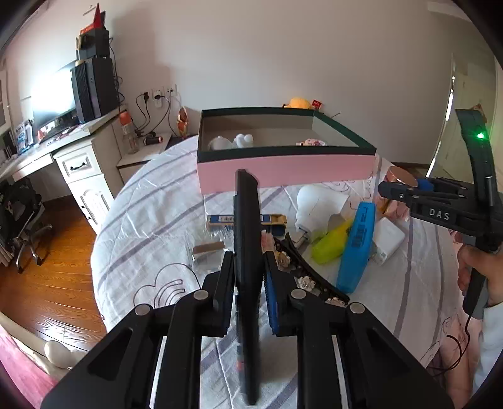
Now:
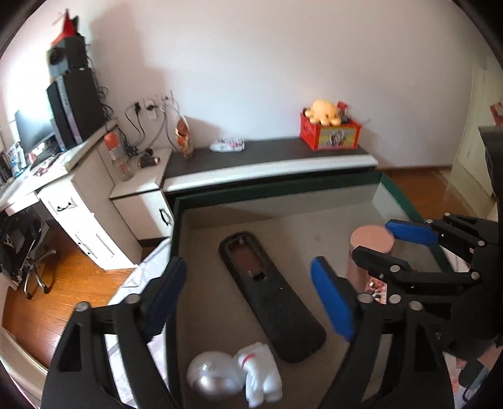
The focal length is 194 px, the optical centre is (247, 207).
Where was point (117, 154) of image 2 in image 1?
[128, 130]
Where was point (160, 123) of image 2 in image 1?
[165, 110]
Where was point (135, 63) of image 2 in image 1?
[149, 59]
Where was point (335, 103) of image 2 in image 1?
[310, 101]
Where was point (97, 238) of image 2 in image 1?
[101, 199]
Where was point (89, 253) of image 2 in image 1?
[89, 218]
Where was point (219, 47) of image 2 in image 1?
[218, 52]
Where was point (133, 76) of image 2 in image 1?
[145, 70]
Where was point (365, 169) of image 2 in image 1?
hidden
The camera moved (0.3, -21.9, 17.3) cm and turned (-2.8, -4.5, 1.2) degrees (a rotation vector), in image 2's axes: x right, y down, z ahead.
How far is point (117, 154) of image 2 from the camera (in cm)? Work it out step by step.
Match in image 1: (128, 130)
Lens distortion: too large to triangulate
Depth ~ 75.3 cm
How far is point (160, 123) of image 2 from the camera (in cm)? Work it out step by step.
Match in image 1: (165, 110)
Lens distortion: too large to triangulate
Depth ~ 95.0 cm
